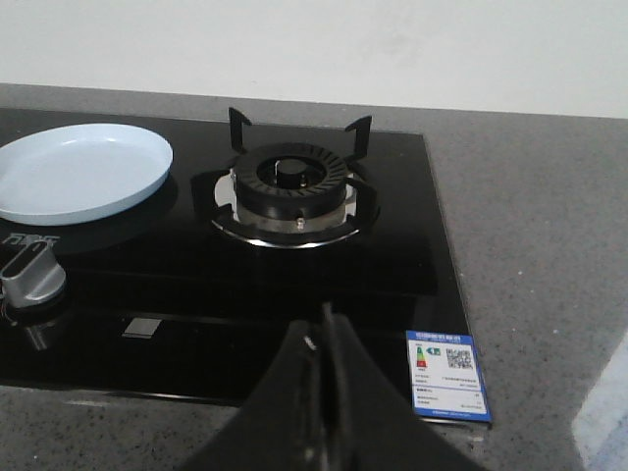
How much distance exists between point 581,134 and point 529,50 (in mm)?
132

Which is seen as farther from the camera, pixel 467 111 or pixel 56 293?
pixel 467 111

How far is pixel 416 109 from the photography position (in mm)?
696

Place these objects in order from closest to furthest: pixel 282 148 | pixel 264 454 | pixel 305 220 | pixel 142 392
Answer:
pixel 264 454, pixel 142 392, pixel 305 220, pixel 282 148

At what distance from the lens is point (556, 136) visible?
2.077 ft

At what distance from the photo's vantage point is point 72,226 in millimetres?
438

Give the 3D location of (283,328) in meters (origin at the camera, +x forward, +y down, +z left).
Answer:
(0.348, 0.075, 0.020)

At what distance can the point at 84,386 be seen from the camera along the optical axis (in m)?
0.31

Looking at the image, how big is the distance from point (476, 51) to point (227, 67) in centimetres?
34.8

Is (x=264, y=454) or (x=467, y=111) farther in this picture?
(x=467, y=111)

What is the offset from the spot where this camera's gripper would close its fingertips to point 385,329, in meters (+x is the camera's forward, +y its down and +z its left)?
(0.232, 0.044, -0.050)

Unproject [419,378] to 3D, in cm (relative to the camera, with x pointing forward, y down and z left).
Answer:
(31.5, 10.0, -7.1)

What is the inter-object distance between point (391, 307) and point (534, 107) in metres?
0.48

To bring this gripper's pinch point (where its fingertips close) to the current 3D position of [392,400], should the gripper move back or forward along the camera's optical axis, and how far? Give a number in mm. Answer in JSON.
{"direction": "back", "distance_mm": 38}

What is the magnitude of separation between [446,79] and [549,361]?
46.0 cm

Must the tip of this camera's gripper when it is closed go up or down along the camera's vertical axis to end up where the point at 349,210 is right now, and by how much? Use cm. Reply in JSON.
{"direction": "up", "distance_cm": 4.5}

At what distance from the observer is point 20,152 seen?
0.51m

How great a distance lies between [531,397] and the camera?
1.034 feet

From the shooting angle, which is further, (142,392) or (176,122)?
(176,122)

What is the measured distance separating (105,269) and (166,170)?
4.97 inches

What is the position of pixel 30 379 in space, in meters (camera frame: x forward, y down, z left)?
(0.311, 0.099, 0.178)

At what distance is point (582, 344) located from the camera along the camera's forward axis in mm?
353

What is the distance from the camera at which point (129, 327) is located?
0.34 metres

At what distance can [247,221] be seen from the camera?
0.44 m

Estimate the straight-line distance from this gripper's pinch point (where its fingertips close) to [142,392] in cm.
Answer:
23.0

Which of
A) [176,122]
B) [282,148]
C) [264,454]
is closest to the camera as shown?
[264,454]

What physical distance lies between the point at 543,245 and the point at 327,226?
0.20m
